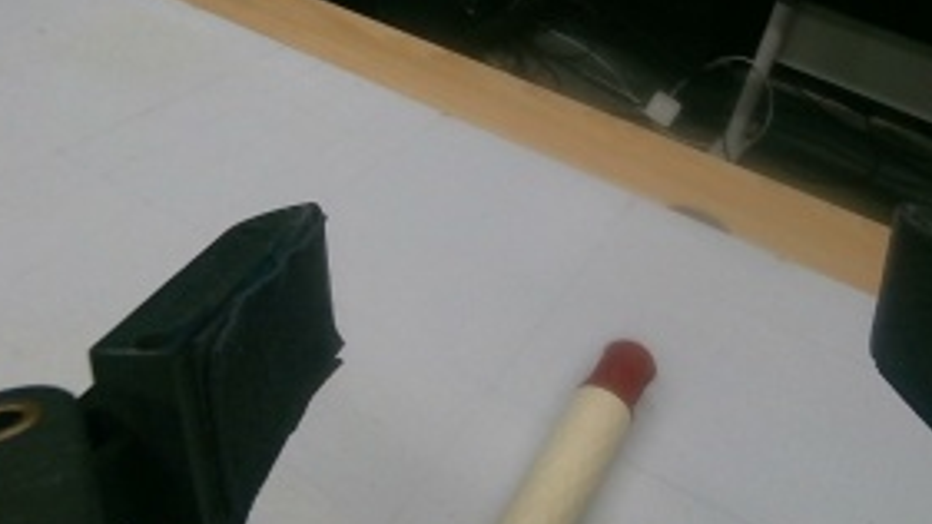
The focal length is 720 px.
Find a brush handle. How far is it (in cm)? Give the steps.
Position in the image: (565, 479)
Edges: (527, 471), (585, 504)
Size in the image = √((585 − 527)² + (504 − 471)²) = 67 px
Real size ≈ 2.1 cm
Depth = focal length × real size ÷ size in the image = 720 × 2.1 ÷ 67 = 22.6 cm
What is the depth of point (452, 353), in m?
0.285
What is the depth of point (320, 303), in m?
0.095
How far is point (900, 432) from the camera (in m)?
0.288
